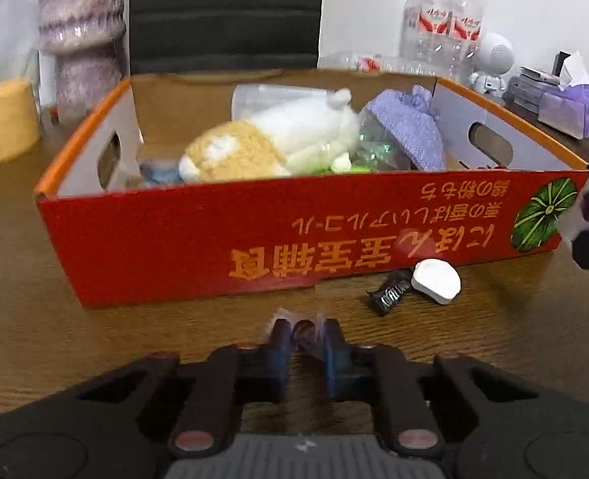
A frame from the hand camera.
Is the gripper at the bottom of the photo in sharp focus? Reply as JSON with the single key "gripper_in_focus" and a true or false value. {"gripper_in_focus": false}
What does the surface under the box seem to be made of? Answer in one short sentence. It seems to be made of wood or a wood-look material.
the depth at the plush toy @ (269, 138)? Close to 22.6 cm.
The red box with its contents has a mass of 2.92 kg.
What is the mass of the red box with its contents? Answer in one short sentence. The red box with its contents has a mass of 2.92 kg.
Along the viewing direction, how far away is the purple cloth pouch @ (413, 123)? Roughly 28.3 cm from the viewpoint.
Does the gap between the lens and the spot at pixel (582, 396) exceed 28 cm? no
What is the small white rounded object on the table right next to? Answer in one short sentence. It is right next to a small dark object, in front of the box.
